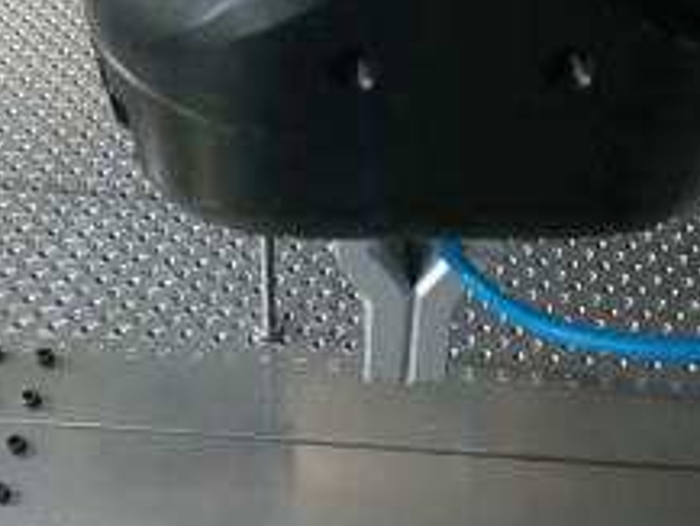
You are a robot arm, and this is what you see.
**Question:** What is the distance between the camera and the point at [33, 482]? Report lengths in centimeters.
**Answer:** 51.1

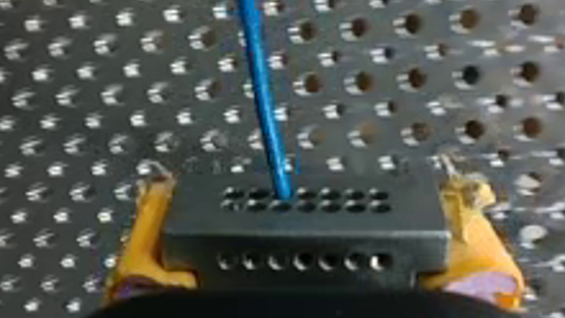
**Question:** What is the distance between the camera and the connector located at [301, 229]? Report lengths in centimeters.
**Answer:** 11.3

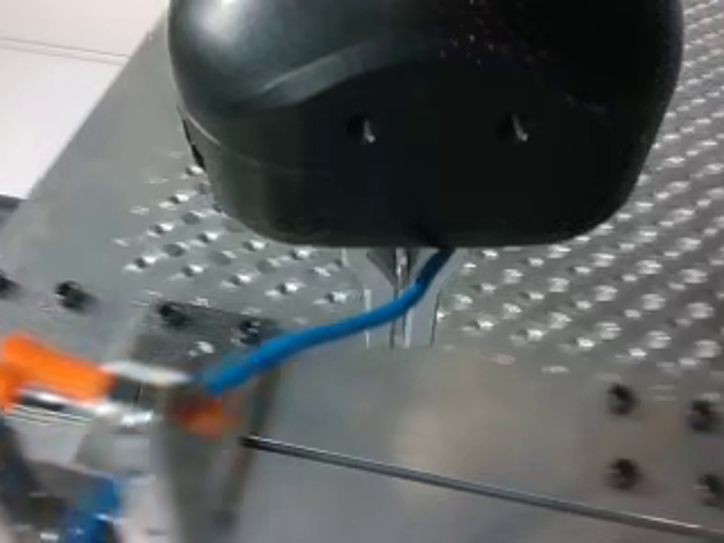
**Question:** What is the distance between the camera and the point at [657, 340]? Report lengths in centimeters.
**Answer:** 28.1

